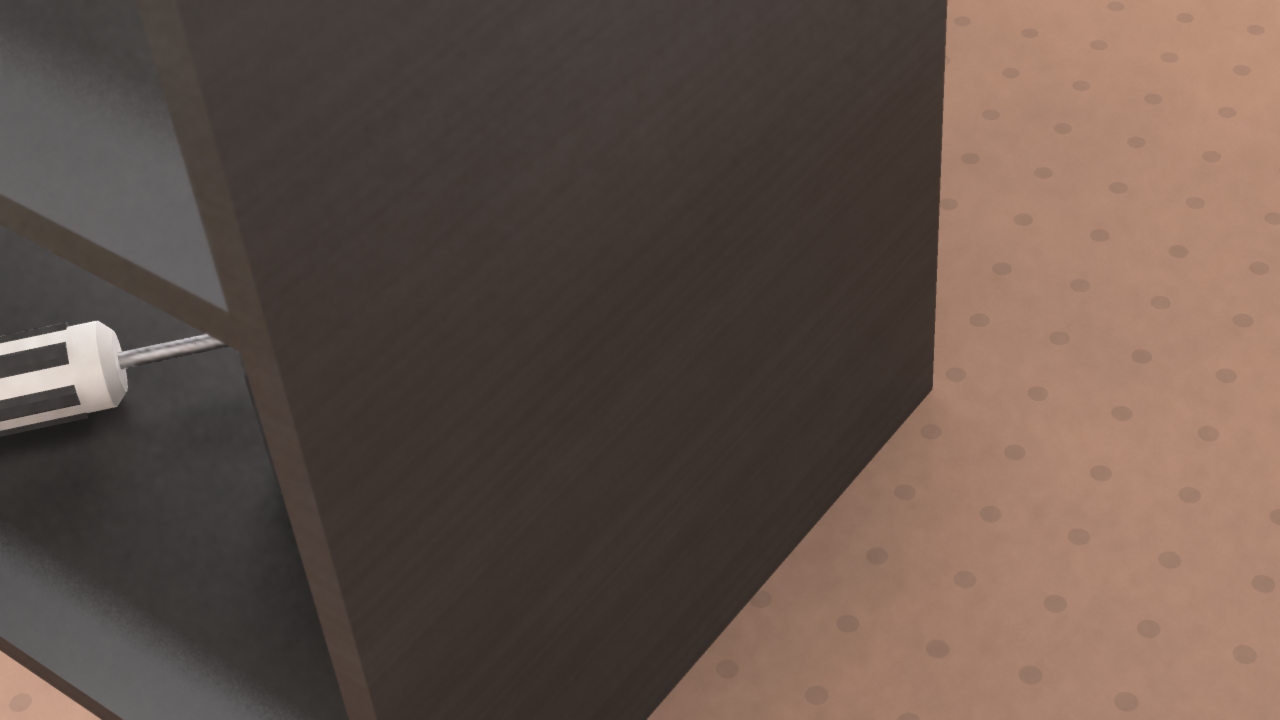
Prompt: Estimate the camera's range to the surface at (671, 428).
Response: ~14.9 in

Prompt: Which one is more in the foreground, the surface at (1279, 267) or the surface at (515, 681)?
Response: the surface at (515, 681)

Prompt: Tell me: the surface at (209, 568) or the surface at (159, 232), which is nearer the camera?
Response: the surface at (159, 232)

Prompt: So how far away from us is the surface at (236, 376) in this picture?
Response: ~19.5 in

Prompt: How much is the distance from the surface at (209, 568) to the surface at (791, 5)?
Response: ~7.5 in

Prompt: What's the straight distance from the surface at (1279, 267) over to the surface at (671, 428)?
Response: ~8.0 in

